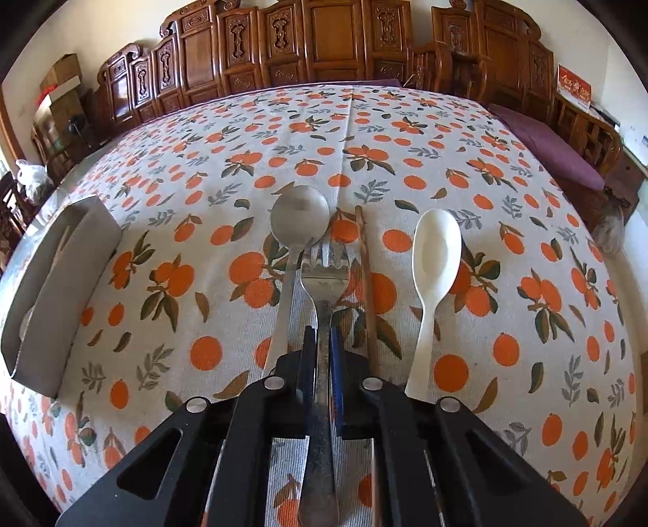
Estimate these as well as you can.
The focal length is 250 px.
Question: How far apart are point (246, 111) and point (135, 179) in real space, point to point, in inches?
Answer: Roughly 9.1 in

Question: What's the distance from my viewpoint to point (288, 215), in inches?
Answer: Roughly 6.8 in

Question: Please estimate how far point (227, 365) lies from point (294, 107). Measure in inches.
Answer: Roughly 15.9 in

